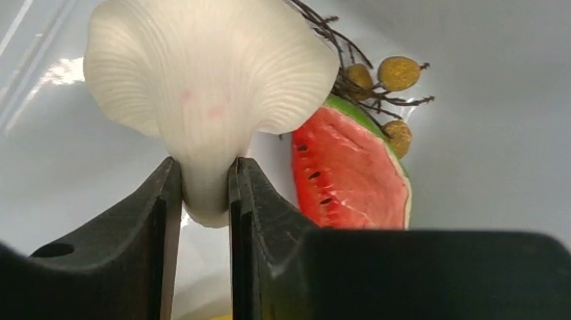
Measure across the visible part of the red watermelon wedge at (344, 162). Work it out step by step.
True size ≈ 5.3 cm
Opposite edges: (292, 162), (398, 162)
Apparent size = 398 − 292 = 106 px
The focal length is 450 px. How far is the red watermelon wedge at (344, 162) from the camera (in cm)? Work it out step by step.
Distance from the camera = focal length × true size ÷ apparent size = 450 × 5.3 ÷ 106 = 22.5 cm
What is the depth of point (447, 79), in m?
0.262
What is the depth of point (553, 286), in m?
0.032
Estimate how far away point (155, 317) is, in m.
0.098
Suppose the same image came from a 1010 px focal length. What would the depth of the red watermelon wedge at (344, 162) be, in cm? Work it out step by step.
Distance from the camera = focal length × true size ÷ apparent size = 1010 × 5.3 ÷ 106 = 50.5 cm
